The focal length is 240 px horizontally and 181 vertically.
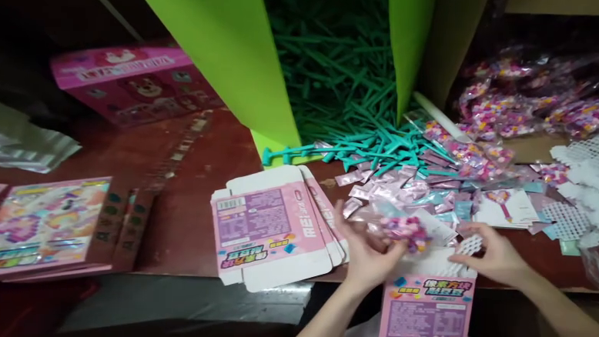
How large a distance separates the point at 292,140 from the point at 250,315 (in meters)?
0.946

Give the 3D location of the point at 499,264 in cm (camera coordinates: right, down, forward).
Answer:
(24.2, 15.5, 22.6)

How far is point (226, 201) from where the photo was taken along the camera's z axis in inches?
20.20

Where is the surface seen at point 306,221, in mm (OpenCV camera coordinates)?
(8, 120, 435)

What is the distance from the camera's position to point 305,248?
15.63 inches

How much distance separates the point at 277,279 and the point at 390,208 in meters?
0.238

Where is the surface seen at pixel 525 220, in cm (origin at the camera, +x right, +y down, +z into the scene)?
(38.0, 10.8, 31.6)

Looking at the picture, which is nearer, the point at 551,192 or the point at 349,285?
the point at 349,285

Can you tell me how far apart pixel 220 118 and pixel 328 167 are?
314 mm

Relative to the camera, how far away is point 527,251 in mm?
306

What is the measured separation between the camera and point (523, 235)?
31.8 cm

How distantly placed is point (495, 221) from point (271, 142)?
1.618ft

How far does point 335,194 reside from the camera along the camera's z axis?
0.483 metres

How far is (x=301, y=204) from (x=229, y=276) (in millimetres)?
185

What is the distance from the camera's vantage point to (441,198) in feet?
1.256

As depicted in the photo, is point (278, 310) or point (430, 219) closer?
point (430, 219)

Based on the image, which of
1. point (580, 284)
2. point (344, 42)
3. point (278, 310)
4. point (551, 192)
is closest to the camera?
point (580, 284)

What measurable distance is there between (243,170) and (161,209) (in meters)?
0.168

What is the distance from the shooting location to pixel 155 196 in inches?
22.70

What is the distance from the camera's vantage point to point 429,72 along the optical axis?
0.557 m

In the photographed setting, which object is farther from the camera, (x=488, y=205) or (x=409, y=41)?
(x=409, y=41)

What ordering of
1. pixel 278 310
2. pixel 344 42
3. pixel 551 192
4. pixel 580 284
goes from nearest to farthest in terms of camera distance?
pixel 580 284
pixel 551 192
pixel 344 42
pixel 278 310

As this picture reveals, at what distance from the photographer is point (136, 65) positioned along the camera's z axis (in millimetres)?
651
